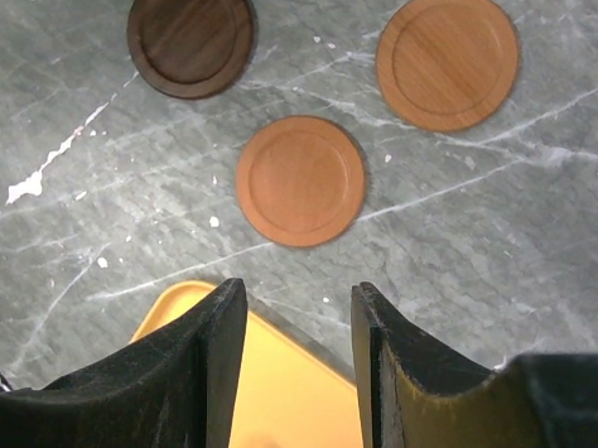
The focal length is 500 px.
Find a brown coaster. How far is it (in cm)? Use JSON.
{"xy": [447, 62], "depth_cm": 31.9}
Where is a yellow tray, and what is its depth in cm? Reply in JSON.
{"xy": [295, 441], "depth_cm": 36.9}
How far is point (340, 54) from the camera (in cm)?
33.3
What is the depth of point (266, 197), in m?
0.346
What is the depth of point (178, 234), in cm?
36.4
